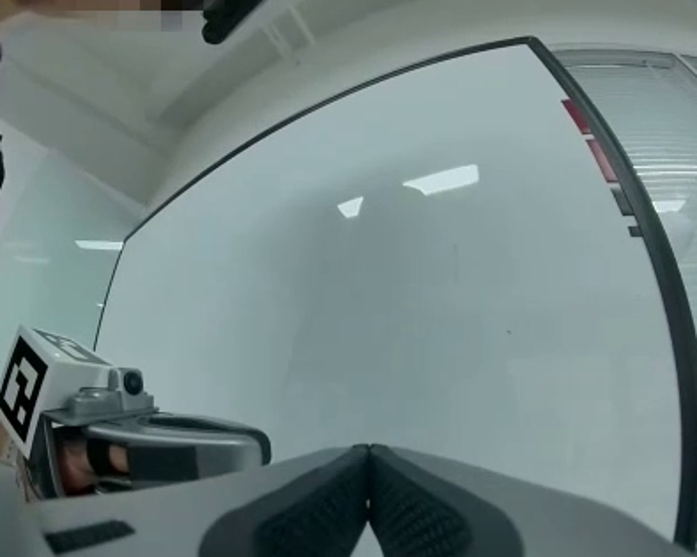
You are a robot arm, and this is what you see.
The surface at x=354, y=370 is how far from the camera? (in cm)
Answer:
About 21.9 centimeters
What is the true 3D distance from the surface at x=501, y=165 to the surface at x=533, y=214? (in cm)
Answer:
About 6.2 centimeters
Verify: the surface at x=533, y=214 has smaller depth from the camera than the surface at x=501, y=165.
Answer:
Yes
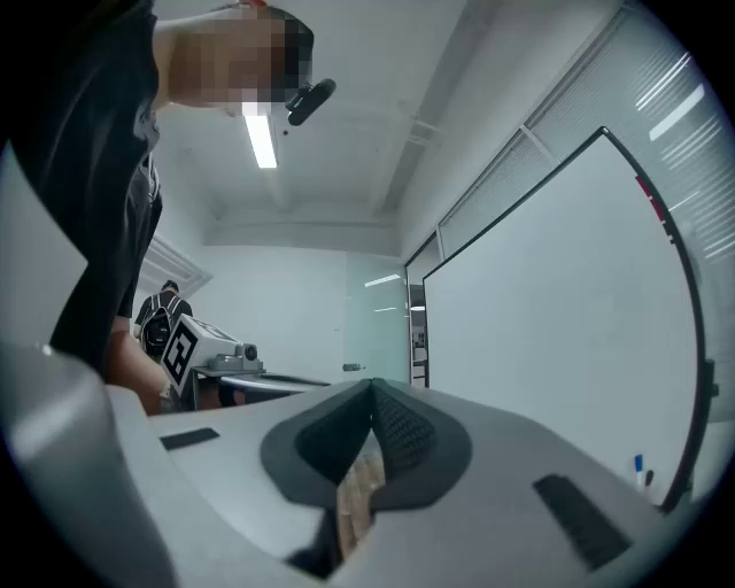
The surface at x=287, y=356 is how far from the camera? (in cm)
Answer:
About 200.2 centimeters
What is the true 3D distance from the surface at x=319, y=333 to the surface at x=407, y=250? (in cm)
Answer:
About 166.2 centimeters
